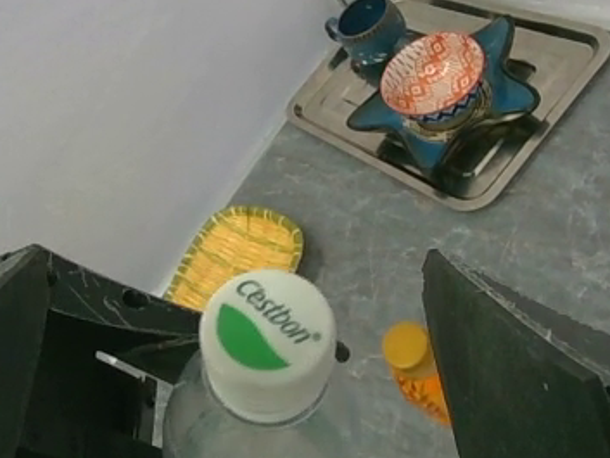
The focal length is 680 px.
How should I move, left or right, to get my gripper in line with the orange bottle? Right.
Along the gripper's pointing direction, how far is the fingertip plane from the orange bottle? Roughly 15.6 centimetres.
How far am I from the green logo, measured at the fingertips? Roughly 2.1 centimetres.
